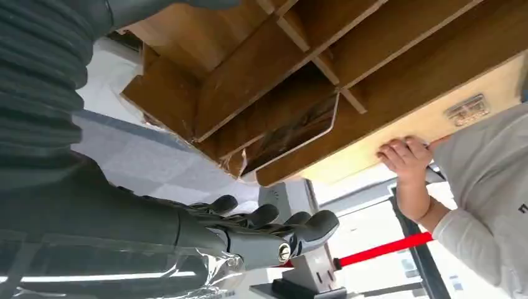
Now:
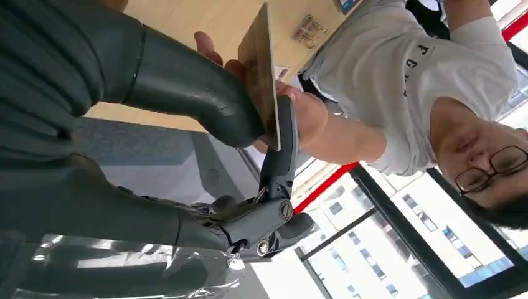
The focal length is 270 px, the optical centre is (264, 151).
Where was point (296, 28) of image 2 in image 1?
[455, 104]
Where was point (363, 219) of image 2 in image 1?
[403, 290]
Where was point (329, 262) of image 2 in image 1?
out of view
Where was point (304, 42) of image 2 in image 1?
[454, 119]
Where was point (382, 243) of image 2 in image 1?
out of view
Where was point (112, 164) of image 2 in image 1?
[182, 149]
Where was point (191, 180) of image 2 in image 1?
[244, 185]
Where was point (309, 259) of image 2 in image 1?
out of view
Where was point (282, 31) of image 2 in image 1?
[440, 104]
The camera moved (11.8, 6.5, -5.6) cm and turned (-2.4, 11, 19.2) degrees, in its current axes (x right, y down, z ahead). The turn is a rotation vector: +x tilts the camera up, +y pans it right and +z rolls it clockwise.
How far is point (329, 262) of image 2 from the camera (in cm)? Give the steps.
Same point in image 1: out of view, so can't triangulate
Depth by eye ≈ 366.6 cm
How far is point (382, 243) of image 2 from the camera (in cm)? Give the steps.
Same point in image 1: out of view, so can't triangulate
Depth by eye ≈ 334.5 cm
